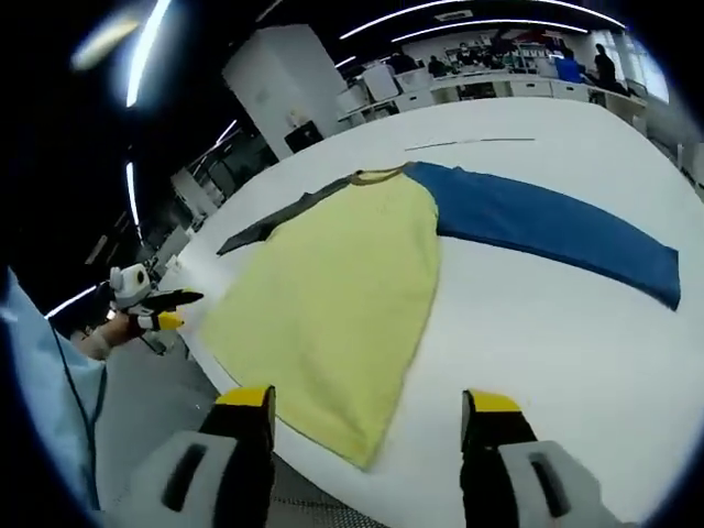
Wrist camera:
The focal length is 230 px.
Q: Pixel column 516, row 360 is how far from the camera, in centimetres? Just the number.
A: 12.4
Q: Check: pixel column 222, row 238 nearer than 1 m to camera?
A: Yes
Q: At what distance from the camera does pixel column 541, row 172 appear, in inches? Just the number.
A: 9.0
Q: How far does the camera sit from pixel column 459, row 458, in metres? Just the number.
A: 0.104
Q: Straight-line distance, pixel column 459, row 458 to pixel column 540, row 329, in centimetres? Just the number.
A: 10.2
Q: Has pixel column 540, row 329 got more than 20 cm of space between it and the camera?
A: No
